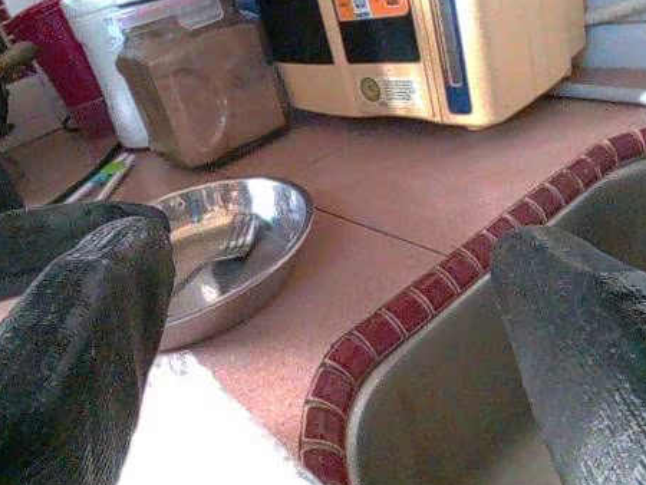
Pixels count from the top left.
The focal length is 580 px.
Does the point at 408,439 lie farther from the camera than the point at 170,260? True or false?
true
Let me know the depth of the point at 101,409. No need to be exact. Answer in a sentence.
The camera is 69 mm from the point at 101,409.
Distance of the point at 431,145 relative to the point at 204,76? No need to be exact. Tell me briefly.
Straight line: 192 mm.
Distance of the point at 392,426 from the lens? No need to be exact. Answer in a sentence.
The point at 392,426 sits about 275 mm away.
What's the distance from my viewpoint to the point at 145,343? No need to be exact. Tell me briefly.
Looks like 86 mm.
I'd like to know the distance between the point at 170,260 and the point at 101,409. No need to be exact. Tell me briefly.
Roughly 39 mm in a straight line.
